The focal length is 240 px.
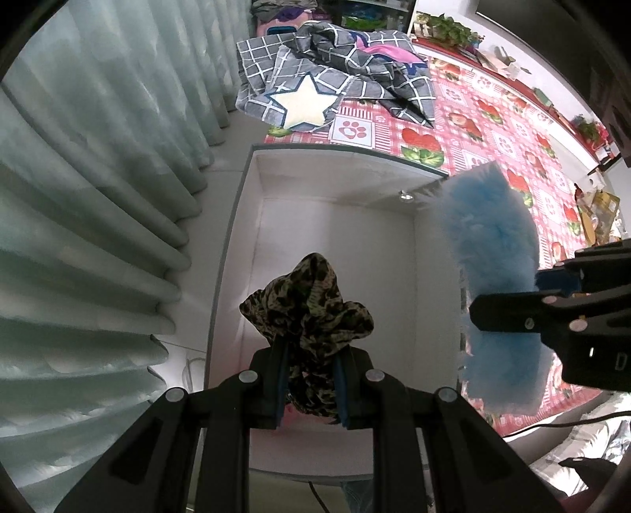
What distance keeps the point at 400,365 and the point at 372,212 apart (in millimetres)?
191

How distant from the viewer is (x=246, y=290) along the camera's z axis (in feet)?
0.856

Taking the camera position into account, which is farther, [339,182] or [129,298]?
[129,298]

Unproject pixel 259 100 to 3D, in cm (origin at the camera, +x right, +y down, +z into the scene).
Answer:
(-8.1, -27.4, 31.8)

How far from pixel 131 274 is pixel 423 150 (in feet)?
2.457

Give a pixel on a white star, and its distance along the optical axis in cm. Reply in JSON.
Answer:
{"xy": [303, 102], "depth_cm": 32.7}

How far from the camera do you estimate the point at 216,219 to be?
91.1cm

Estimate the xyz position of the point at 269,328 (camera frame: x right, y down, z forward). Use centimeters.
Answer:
(-1.7, 2.6, 10.3)

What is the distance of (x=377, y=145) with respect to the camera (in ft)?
1.097

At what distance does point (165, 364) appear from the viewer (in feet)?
2.493

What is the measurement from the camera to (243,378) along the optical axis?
7.8 centimetres

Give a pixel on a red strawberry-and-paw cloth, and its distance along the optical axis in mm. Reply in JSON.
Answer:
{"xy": [473, 118], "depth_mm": 381}

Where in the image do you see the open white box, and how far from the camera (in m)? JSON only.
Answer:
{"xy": [335, 221], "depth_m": 0.294}

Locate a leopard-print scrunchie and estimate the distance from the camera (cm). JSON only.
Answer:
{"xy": [308, 308], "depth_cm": 9.3}

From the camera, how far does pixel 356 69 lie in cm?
31.2

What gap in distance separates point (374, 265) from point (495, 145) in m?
0.435

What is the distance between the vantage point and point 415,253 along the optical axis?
287 millimetres

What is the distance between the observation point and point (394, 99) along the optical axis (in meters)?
0.354

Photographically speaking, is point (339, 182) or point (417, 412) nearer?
point (417, 412)

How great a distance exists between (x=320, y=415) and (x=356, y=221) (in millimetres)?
235

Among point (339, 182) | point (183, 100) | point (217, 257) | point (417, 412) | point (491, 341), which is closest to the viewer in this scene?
point (417, 412)
